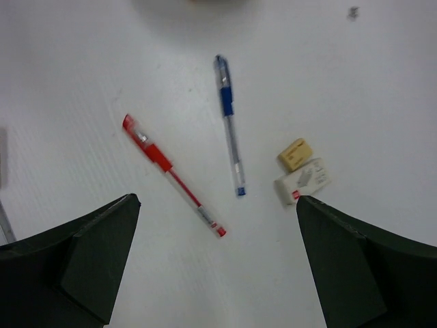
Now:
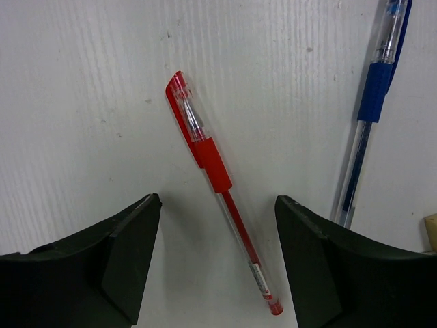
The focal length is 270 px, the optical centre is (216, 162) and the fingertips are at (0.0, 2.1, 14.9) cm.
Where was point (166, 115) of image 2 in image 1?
[125, 139]
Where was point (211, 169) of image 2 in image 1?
[158, 160]
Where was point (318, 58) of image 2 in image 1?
[195, 93]
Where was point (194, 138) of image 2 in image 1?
[144, 146]
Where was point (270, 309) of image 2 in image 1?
[218, 233]
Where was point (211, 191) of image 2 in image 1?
[162, 174]
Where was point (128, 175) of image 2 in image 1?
[110, 180]
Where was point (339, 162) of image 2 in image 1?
[224, 139]
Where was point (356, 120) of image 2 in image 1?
[223, 117]
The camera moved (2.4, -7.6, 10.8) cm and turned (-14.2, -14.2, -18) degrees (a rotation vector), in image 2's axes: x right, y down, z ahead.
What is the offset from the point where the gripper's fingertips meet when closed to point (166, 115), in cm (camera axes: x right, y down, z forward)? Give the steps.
In image 1: (125, 139)
Lens distortion: small
With the camera's turn undone = (125, 139) rotated by (14.2, 14.2, 18) degrees = (213, 55)
Shift in y = 55 - 115 = -60 px
Pixels from centre = 55 - 162 = -107 px
Depth = (focal length * move down - pixels from centre * move ahead) / shift = (270 * (-7.6) - (-107) * 10.8) / (-60) = (-2052 - (-1155.6)) / (-60) = -896.4 / (-60) = 14.9 cm
Right of the camera = (x - centre x) * depth / focal length = (166 - 216) * 14.9 / 270 = -2.8 cm
Down from the camera = (y - centre y) * depth / focal length = (115 - 162) * 14.9 / 270 = -2.6 cm
Offset = (right, down, depth) - fingertips = (-2.8, -2.6, 14.9) - (0.0, 2.1, 14.9) = (-2.8, -4.7, 0.0) cm
If I closed now, would that point be between the fingertips? no
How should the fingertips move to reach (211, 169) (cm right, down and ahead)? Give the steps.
In image 1: (158, 160)
Lens distortion: small
With the camera's turn undone = (158, 160) rotated by (14.2, 14.2, 18) degrees = (238, 85)
Shift in y = 85 - 169 = -84 px
Pixels from centre = 85 - 162 = -77 px
Depth = (focal length * move down - pixels from centre * move ahead) / shift = (270 * (-7.6) - (-77) * 10.8) / (-84) = (-2052 - (-831.6)) / (-84) = -1220.4 / (-84) = 14.5 cm
Right of the camera = (x - centre x) * depth / focal length = (211 - 216) * 14.5 / 270 = -0.3 cm
Down from the camera = (y - centre y) * depth / focal length = (169 - 162) * 14.5 / 270 = 0.4 cm
Offset = (right, down, depth) - fingertips = (-0.3, 0.4, 14.5) - (0.0, 2.1, 14.9) = (-0.3, -1.7, -0.4) cm
If I closed now, would that point be between the fingertips? maybe
